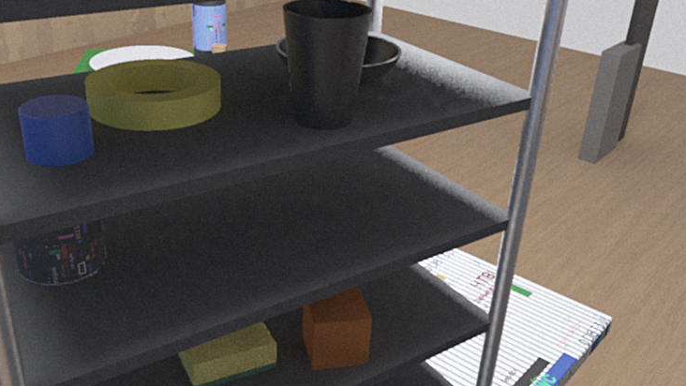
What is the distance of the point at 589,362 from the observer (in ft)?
6.724

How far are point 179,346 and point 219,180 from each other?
13.9 cm

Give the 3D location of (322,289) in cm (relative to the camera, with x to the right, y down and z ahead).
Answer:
(-1.7, 8.3, 61.7)

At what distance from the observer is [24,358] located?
1.694ft

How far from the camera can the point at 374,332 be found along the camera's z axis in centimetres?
77.5

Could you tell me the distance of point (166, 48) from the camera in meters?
1.941

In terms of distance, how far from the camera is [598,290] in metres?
2.368

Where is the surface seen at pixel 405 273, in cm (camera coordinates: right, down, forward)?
(7.7, 9.9, 88.0)

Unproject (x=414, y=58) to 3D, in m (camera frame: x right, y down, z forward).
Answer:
(0.077, -0.145, 0.770)

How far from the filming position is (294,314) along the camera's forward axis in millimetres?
795

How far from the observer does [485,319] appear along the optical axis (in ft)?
2.648

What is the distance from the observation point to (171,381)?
69.1 cm

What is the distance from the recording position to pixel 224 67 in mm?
710

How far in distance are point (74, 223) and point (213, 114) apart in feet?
0.584
